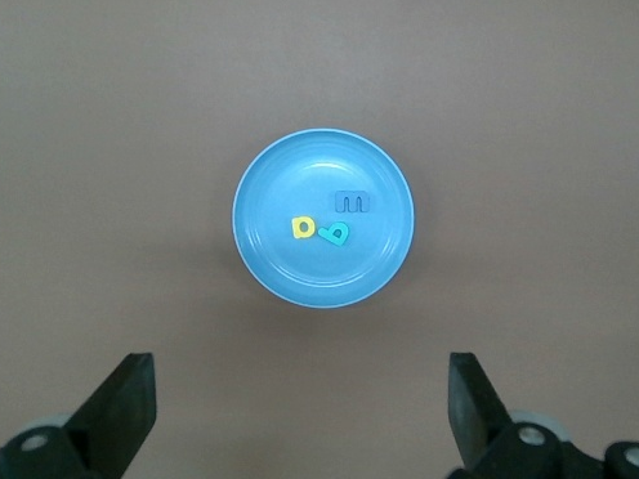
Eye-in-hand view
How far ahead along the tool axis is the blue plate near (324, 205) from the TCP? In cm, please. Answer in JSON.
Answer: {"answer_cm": 39.9}
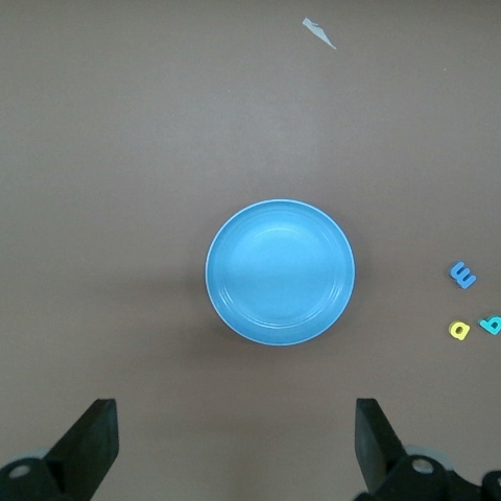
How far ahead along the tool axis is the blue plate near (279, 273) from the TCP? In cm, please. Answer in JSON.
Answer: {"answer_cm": 39.3}
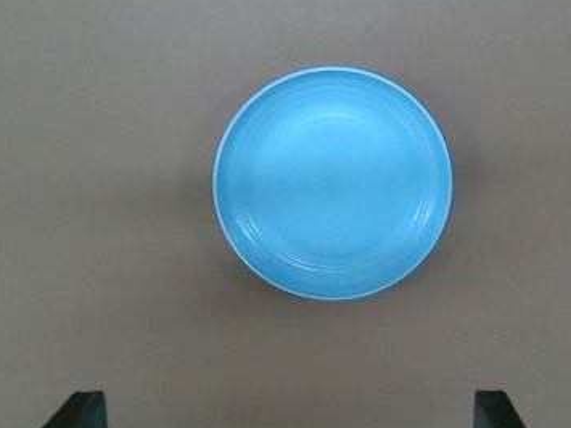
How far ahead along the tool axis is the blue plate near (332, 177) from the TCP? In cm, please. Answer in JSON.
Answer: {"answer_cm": 37.4}
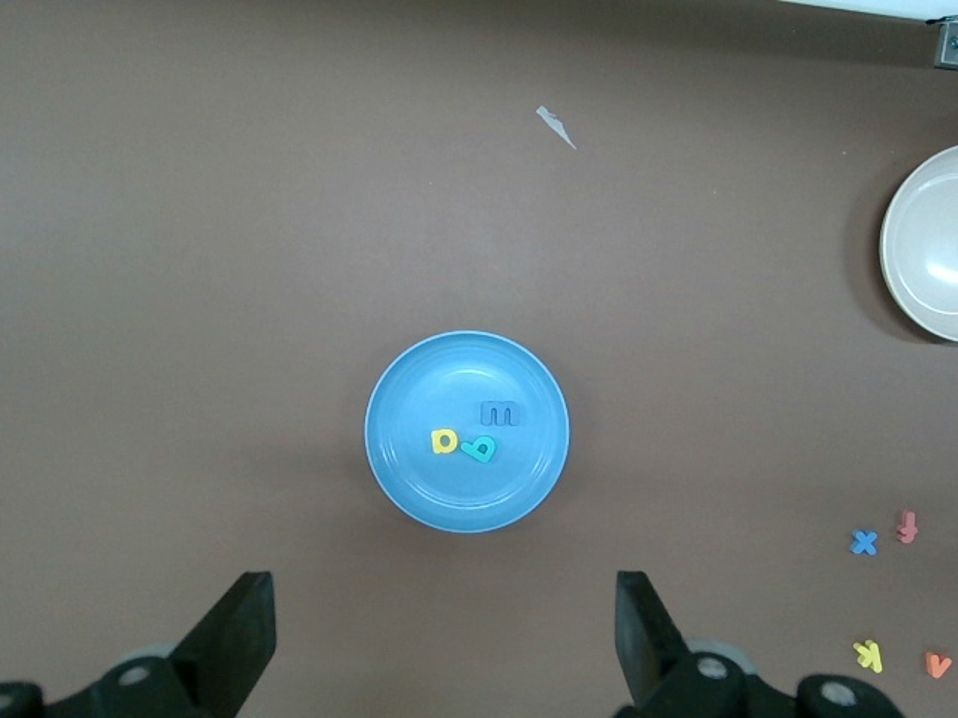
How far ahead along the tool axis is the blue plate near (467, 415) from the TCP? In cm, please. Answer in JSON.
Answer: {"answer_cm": 41.5}
